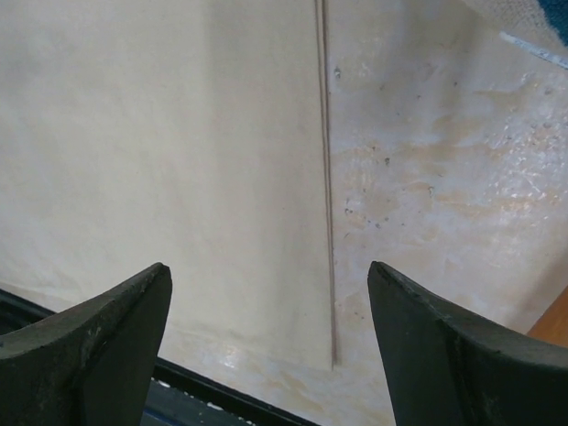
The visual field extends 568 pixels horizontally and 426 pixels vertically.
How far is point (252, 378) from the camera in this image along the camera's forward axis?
0.37 m

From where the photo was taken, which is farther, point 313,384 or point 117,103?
point 313,384

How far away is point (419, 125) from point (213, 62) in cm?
12.6

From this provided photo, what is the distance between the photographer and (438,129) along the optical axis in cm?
21.0

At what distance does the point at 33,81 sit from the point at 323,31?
0.23 m

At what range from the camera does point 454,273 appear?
24.2cm

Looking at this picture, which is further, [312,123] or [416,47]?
[312,123]

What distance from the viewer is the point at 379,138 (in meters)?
0.22

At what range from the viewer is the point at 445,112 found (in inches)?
8.07

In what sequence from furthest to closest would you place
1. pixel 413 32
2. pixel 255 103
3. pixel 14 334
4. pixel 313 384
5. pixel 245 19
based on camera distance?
pixel 313 384 → pixel 255 103 → pixel 245 19 → pixel 413 32 → pixel 14 334

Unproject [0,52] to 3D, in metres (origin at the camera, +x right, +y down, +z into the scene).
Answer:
(-0.220, -0.124, 0.301)

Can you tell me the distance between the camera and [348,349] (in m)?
0.30

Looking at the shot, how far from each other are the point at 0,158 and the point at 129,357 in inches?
13.69

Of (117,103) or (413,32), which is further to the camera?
(117,103)

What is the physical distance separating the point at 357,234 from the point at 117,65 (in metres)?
0.20

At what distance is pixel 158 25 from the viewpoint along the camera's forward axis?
0.792ft

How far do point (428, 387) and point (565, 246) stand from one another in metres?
0.17

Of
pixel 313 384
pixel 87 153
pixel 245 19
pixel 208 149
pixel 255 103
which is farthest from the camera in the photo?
pixel 313 384

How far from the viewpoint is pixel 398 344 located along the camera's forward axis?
0.11 metres

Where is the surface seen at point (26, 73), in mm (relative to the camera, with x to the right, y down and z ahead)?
(-199, -107, 300)

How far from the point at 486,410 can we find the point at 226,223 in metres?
0.24

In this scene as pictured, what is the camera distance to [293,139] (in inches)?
9.54

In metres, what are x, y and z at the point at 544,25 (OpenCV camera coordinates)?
(0.093, -0.067, 0.141)
